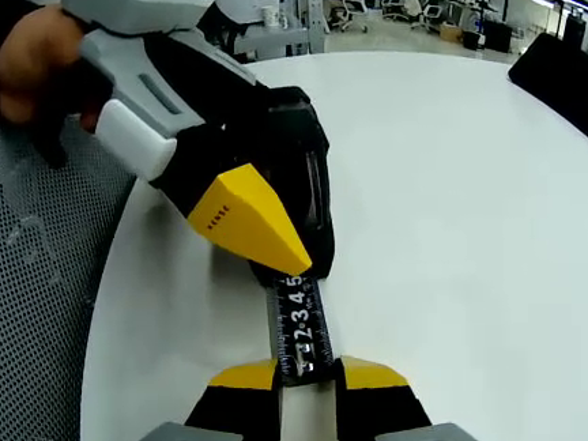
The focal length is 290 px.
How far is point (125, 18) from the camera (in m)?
0.081
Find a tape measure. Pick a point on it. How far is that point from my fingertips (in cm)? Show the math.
Where the fingertips would meet: at (308, 356), depth ≈ 12.5 cm
Tape measure: at (302, 342), depth ≈ 11.7 cm
Ahead = object depth - fingertip depth = 11.7 - 12.5 = -0.8 cm
Right of the fingertips ≈ -0.3 cm
Down from the fingertips ≈ -1.1 cm
Total distance = √(ahead² + right² + down²) = √((-0.8)² + (-0.3)² + (-1.1)²) = 1.4 cm
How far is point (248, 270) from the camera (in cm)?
16.2
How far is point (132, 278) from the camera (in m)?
0.162
